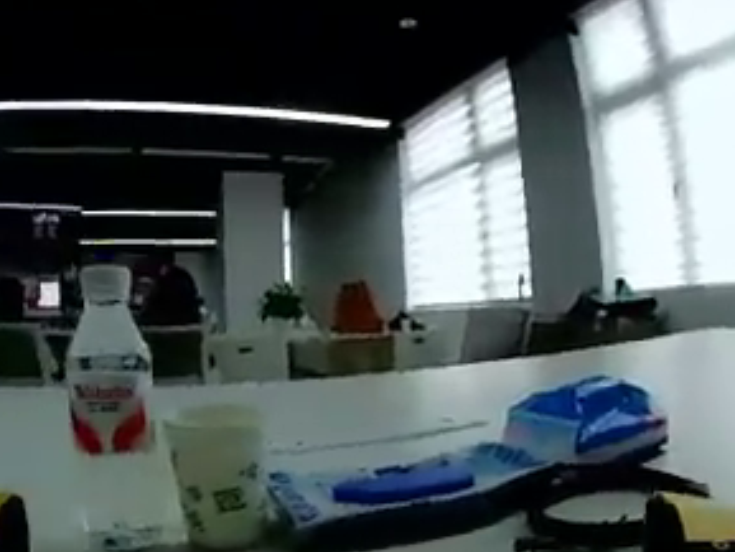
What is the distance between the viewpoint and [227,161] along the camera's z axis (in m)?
5.530

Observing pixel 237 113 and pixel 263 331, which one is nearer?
pixel 263 331

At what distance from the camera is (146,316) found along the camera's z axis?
2.684 m

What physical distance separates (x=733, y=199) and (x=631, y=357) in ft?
5.288

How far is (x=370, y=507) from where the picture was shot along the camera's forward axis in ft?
1.124

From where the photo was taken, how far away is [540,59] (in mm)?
3438

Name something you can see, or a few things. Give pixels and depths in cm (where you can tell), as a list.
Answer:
- water bottle [108, 403]
- flat blue-and-white packet [410, 492]: 34.5 cm
- paper cup [219, 474]: 29.4 cm
- blue pouch [586, 420]: 41.1 cm
- coiled black cable [593, 517]

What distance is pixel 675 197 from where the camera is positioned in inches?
98.92

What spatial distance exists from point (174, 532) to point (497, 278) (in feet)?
13.009

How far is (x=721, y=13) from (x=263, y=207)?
4.519 m

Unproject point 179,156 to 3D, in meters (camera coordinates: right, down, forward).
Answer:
(-1.998, -1.262, 5.405)

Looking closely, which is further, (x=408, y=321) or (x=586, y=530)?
(x=408, y=321)

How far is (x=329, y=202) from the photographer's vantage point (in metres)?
5.806

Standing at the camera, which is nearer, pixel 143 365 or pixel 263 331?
pixel 143 365

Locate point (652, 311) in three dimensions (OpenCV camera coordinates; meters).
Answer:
(1.359, 0.179, 2.321)

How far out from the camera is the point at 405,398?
88.6 centimetres

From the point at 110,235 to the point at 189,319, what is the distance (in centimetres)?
302.7

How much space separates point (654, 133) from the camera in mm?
2619
